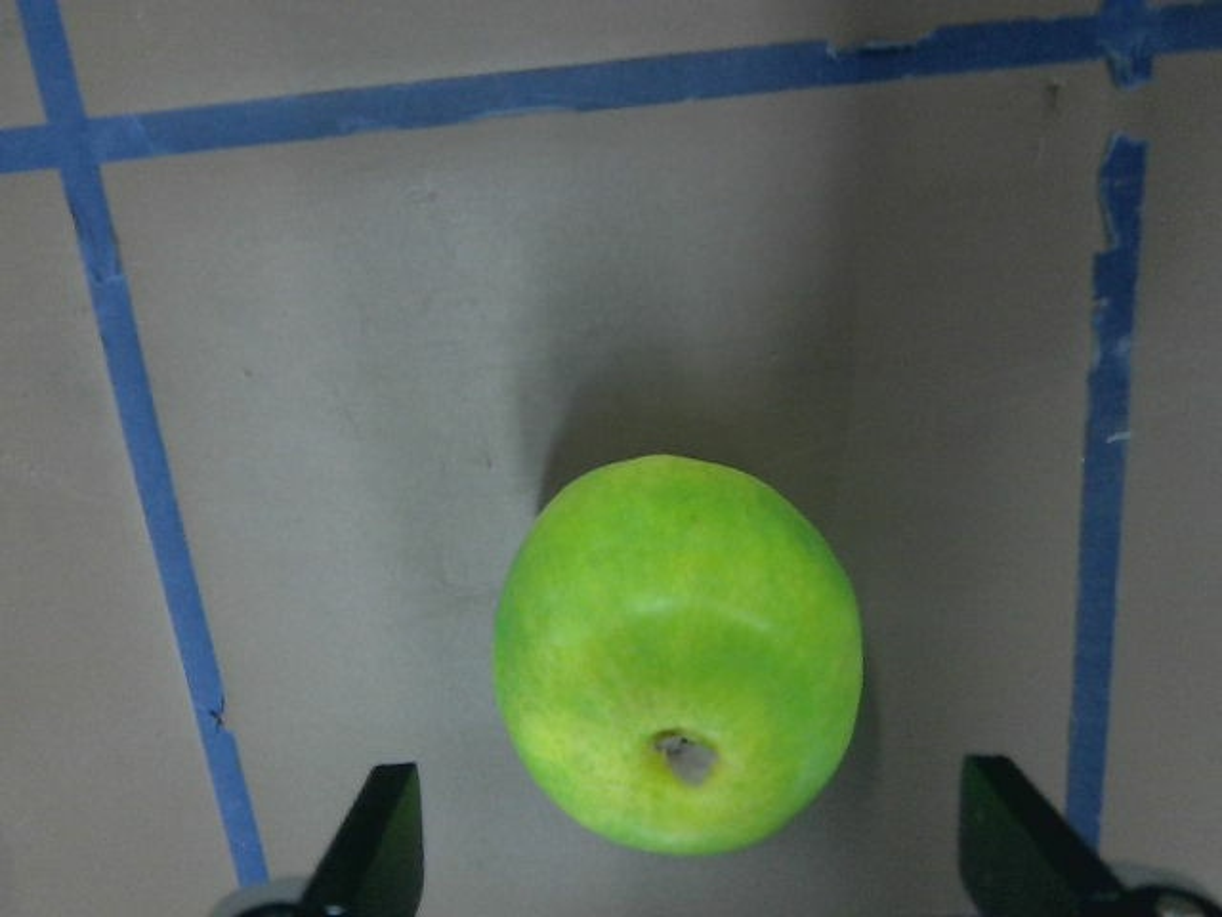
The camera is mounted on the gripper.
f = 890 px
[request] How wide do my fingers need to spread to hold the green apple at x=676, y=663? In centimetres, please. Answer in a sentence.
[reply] The estimated width of the green apple at x=676, y=663 is 7.4 cm.
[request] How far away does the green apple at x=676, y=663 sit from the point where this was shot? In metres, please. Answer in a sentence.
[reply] The green apple at x=676, y=663 sits 0.161 m from the camera.
